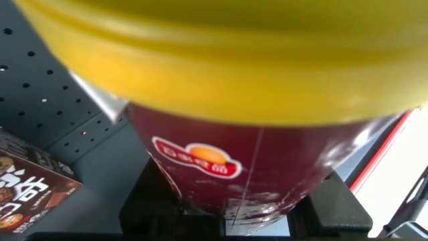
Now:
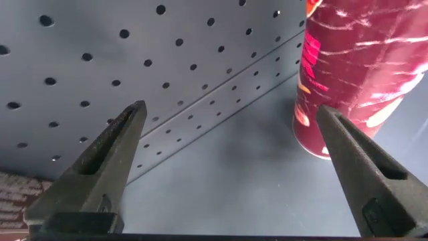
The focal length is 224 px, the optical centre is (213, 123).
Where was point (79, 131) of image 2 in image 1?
[54, 108]
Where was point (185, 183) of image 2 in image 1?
[126, 148]
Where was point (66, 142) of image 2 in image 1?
[45, 115]
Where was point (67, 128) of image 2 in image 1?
[48, 105]
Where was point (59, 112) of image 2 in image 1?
[45, 94]
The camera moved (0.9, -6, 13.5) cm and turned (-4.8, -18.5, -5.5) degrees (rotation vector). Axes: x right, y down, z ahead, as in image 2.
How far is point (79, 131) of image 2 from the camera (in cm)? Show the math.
Same point in image 1: (54, 108)
Lens distortion: small
Corrected for the turn = (54, 108) rotated by (4.8, 18.5, 5.5) degrees = (147, 83)
Shift in x = 147 - 79 = 68 px
Pixels from centre = 147 - 213 = -66 px
Depth = (focal length × move right - pixels from centre × move ahead) / shift = (224 × 0.9 - (-66) × 13.5) / 68 = (201.6 - (-891)) / 68 = 1092.6 / 68 = 16.1 cm
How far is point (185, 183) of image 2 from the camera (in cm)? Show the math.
Same point in image 1: (126, 148)
Lens distortion: small
Corrected for the turn = (126, 148) rotated by (4.8, 18.5, 5.5) degrees = (202, 123)
Shift in y = 123 - 183 = -60 px
Pixels from centre = 123 - 123 = 0 px
Depth = (focal length × move down - pixels from centre × move ahead) / shift = (224 × (-6) - 0 × 13.5) / (-60) = (-1344 - 0) / (-60) = -1344 / (-60) = 22.4 cm
